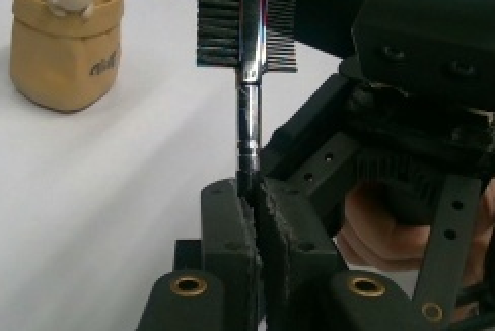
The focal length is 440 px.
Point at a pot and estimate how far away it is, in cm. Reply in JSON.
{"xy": [65, 41], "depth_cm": 28.7}
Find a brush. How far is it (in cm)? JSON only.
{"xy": [244, 98], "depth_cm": 10.4}
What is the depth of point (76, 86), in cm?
30.9
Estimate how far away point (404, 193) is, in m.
0.176
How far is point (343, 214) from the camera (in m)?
0.194
